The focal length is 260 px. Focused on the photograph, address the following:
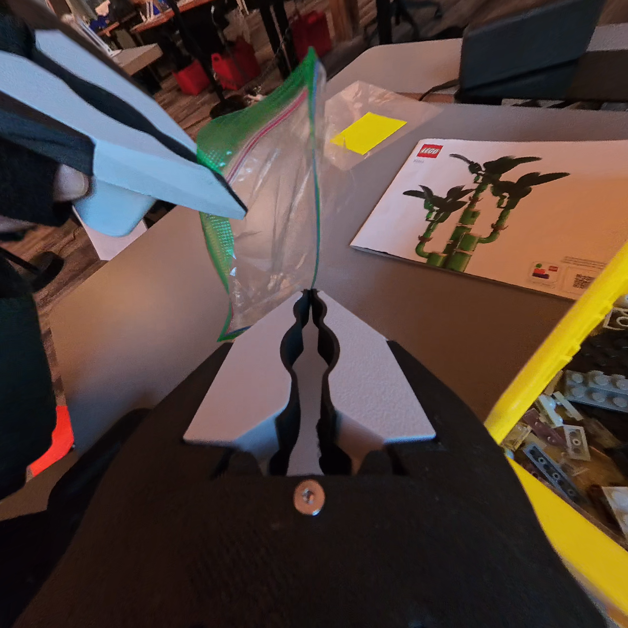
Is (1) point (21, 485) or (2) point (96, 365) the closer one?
(1) point (21, 485)

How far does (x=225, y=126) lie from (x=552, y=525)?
21.1 cm

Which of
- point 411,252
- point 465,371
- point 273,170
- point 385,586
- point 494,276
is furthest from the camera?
point 411,252

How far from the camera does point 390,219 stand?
26.9cm

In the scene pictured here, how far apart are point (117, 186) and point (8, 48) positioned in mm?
59

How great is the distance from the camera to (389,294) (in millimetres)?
228

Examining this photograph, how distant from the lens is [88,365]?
0.304m

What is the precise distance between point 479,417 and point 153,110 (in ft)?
0.799

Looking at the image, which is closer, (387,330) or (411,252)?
(387,330)

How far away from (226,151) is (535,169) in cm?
28.1

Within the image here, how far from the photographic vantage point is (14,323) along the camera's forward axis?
0.160 metres

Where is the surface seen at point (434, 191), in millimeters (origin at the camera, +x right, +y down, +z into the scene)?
(124, -126, 270)

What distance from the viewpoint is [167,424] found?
2.67 inches

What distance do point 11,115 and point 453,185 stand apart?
12.04 inches

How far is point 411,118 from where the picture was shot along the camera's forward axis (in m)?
0.355

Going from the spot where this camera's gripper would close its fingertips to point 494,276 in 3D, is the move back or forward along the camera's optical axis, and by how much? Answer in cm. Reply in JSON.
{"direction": "forward", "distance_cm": 5.2}

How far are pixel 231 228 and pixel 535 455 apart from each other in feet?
0.662

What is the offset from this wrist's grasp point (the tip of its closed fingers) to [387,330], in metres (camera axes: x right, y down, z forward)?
(0.061, 0.026, 0.058)

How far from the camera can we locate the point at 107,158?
100 mm

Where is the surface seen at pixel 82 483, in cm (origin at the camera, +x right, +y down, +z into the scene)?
(-18.0, 13.2, 20.5)

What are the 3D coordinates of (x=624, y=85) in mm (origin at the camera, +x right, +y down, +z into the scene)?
(311, -229, 264)

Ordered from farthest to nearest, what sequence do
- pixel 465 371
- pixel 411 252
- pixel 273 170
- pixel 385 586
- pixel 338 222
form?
1. pixel 338 222
2. pixel 411 252
3. pixel 465 371
4. pixel 273 170
5. pixel 385 586

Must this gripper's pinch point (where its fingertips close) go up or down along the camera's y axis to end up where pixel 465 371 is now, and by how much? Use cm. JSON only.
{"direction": "down", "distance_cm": 5.2}

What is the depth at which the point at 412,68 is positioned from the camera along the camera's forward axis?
16.80 inches

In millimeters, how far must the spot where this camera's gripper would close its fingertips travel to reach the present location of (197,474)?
110

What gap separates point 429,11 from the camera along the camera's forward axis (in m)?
2.369
